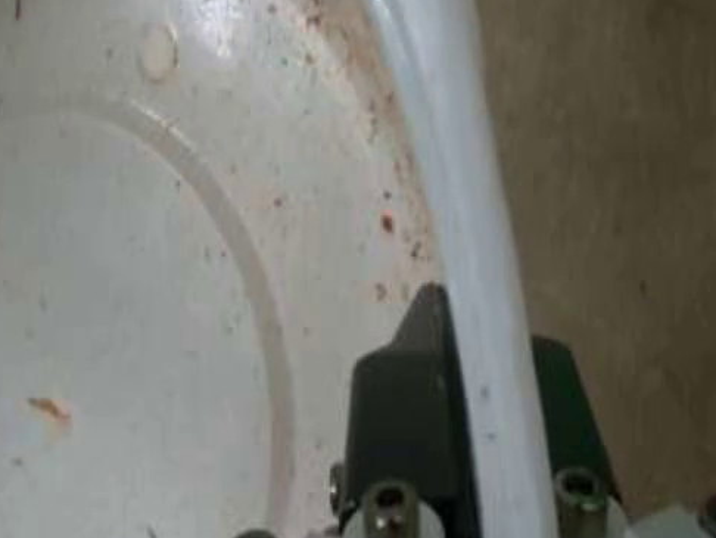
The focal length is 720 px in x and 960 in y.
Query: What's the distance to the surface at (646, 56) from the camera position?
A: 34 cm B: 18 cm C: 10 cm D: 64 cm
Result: D
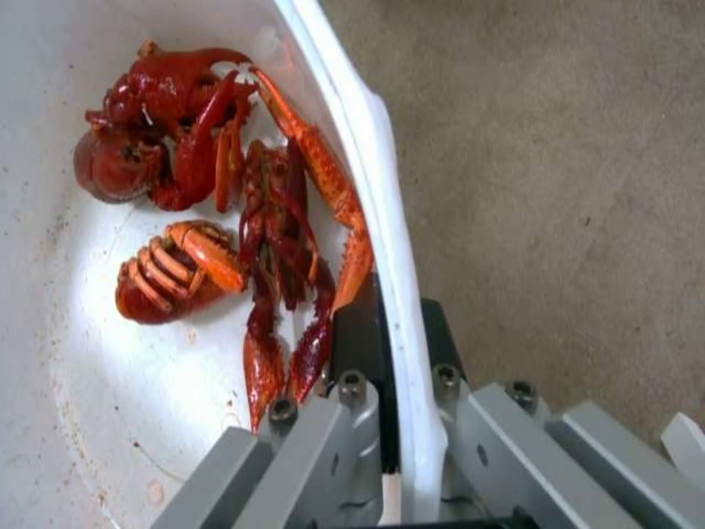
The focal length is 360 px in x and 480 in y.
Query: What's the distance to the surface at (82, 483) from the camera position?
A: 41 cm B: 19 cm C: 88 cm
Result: B
